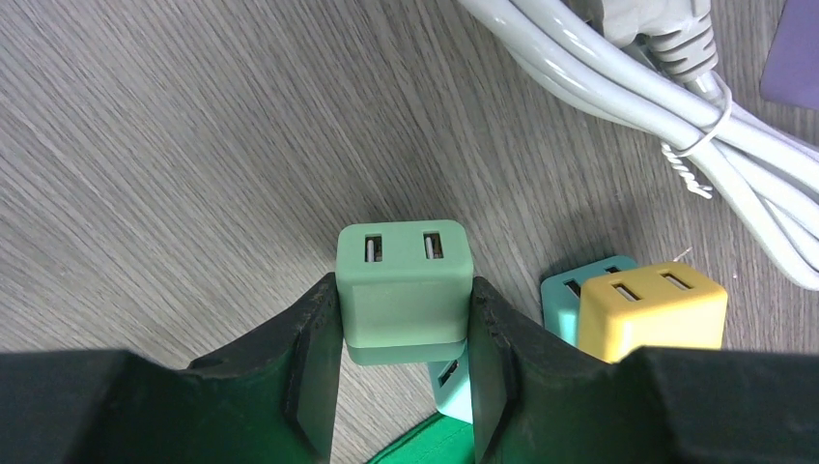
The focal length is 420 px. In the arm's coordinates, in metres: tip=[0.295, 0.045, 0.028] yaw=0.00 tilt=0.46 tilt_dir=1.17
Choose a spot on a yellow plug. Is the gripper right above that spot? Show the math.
Yellow plug: pixel (652, 304)
Spot straight below the gripper: (402, 284)
Offset right in the picture ~ 0.072 m
Offset up in the picture ~ 0.007 m (measured parallel to the ground, though from here the point appears below the landing spot)
Picture right, in the arm's axes = (cos(yaw), sin(yaw)) = (cos(0.00), sin(0.00)) = (1.000, 0.000)
Picture up, in the arm's axes = (-sin(yaw), cos(yaw)) = (0.000, 1.000)
Move = offset right * picture right + offset up * picture up = 0.072 * (1.000, 0.000) + 0.007 * (0.000, 1.000) = (0.072, 0.007) m
Goal = tip + move = (0.295, 0.045) + (0.072, 0.007) = (0.367, 0.052) m
Distance to move = sqrt(0.072**2 + 0.007**2) = 0.072 m
Lined up (within 0.02 m)? 0.072 >= 0.02, so no
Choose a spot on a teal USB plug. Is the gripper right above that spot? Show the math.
Teal USB plug: pixel (405, 268)
Spot straight below the gripper: (402, 284)
Offset right in the picture ~ -0.003 m
Offset up in the picture ~ 0.021 m
Picture right, in the arm's axes = (cos(yaw), sin(yaw)) = (cos(0.00), sin(0.00)) = (1.000, 0.000)
Picture up, in the arm's axes = (-sin(yaw), cos(yaw)) = (0.000, 1.000)
Move = offset right * picture right + offset up * picture up = -0.003 * (1.000, 0.000) + 0.021 * (0.000, 1.000) = (-0.003, 0.021) m
Goal = tip + move = (0.295, 0.045) + (-0.003, 0.021) = (0.292, 0.066) m
Distance to move = sqrt((-0.003)**2 + 0.021**2) = 0.021 m
Lined up (within 0.02 m)? 0.021 >= 0.02, so no
